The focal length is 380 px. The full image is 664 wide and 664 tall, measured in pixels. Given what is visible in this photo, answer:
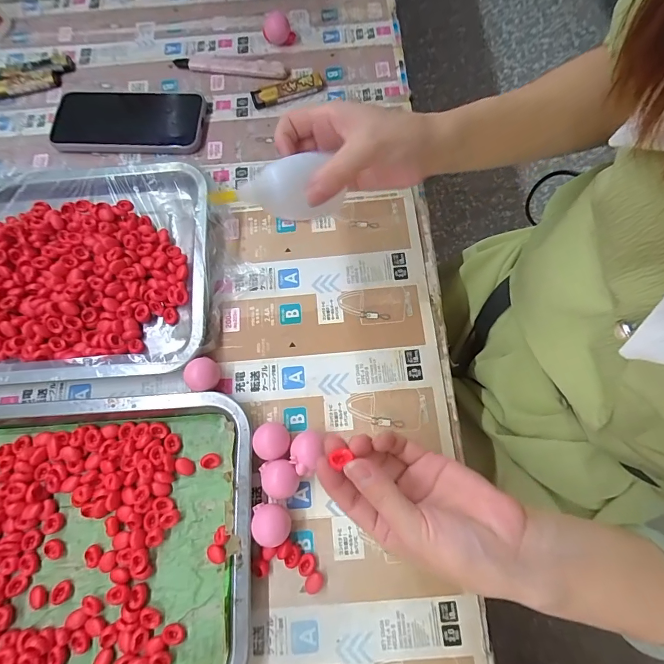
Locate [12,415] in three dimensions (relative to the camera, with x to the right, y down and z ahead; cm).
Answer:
(-26.6, 7.0, 31.8)

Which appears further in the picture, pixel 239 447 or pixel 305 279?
pixel 305 279

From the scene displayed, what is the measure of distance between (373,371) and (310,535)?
0.456 ft

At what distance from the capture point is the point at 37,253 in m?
0.374

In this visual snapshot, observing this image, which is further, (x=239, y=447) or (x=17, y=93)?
(x=17, y=93)

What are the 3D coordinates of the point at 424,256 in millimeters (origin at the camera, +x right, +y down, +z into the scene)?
(89, -72, 368)

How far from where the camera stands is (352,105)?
25.8 cm

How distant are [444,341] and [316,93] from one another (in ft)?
1.032

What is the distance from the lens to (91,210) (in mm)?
369

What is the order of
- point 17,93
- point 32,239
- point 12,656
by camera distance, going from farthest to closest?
point 17,93 > point 32,239 > point 12,656

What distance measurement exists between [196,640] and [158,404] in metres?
0.175

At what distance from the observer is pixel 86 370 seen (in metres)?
0.325

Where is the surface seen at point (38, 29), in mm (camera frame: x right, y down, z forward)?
(-376, -389, 490)

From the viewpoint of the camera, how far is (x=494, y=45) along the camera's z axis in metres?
1.487

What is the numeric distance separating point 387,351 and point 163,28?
49.2cm

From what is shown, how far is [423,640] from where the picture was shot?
0.275 m

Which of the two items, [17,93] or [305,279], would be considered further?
[17,93]

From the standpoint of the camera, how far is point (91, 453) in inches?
12.53

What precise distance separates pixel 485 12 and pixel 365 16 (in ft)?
4.943

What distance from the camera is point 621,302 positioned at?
224 millimetres

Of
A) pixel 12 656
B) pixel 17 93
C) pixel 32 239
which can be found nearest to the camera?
pixel 12 656

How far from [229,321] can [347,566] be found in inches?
8.91

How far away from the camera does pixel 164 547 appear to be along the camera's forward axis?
0.983ft
